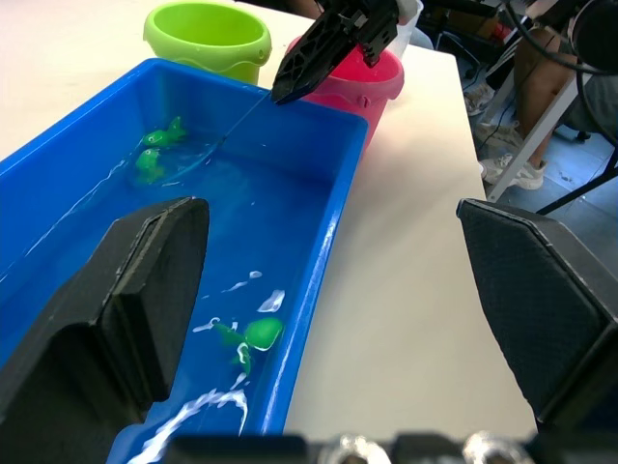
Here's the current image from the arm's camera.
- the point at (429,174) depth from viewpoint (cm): 40.4
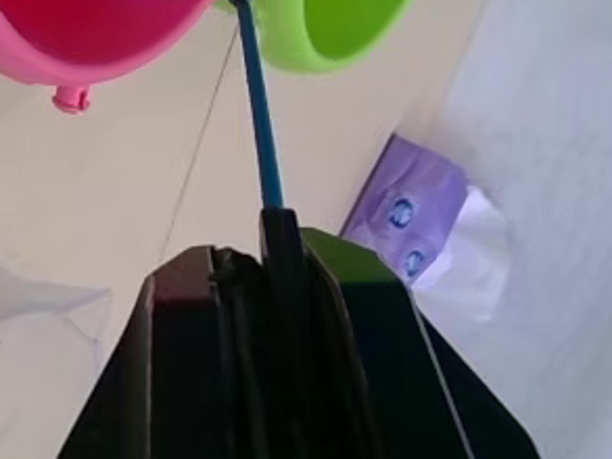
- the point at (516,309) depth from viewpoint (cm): 78.0
